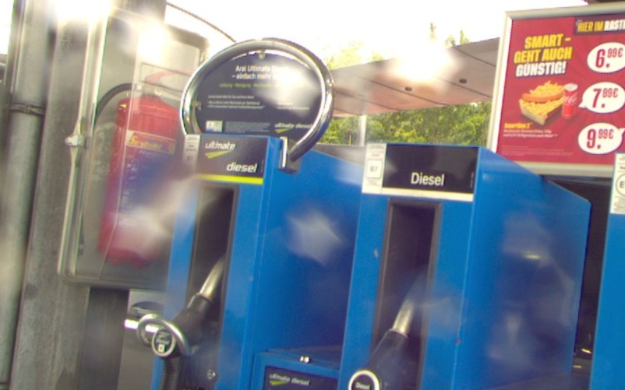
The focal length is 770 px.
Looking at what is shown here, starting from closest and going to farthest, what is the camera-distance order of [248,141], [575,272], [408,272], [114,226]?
[248,141], [575,272], [408,272], [114,226]

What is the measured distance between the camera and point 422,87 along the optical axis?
1450 cm

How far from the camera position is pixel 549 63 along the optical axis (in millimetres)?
1339

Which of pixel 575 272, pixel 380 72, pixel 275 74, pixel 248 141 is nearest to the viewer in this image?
pixel 248 141

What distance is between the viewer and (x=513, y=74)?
57.7 inches

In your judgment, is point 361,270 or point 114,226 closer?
point 361,270

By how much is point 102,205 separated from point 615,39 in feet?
3.78

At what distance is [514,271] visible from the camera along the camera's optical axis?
1.28m

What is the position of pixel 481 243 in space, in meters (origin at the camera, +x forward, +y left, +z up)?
(1.16, -0.26, -0.07)

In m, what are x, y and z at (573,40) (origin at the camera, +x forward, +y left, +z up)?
(1.29, -0.45, 0.25)

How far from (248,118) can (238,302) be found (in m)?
1.59

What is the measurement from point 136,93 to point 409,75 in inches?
482

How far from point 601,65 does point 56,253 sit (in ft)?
4.64

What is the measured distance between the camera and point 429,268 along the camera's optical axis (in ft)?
6.24

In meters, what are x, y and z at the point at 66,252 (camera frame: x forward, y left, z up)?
(2.04, 0.63, -0.15)

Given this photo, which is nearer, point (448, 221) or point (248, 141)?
point (448, 221)

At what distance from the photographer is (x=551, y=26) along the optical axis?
4.24 feet

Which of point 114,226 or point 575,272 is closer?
point 575,272

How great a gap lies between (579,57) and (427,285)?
0.70 metres

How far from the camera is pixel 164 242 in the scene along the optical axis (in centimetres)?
195

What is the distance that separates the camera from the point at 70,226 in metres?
2.05

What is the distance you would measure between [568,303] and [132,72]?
1187mm

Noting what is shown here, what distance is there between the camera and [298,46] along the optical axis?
4.76ft
